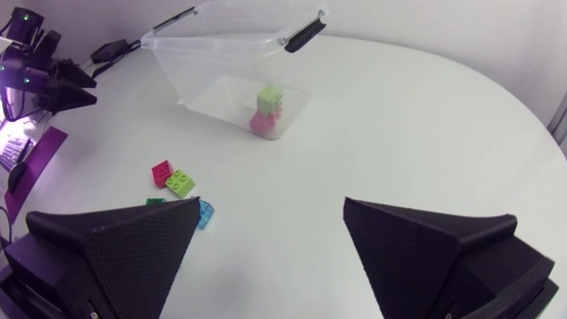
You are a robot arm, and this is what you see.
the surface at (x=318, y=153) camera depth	34.8 cm.
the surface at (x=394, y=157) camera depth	32.8 cm.
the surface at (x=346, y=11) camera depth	54.4 cm.
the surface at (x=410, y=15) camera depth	47.9 cm.
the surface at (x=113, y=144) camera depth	41.7 cm.
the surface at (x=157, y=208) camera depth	7.1 cm.
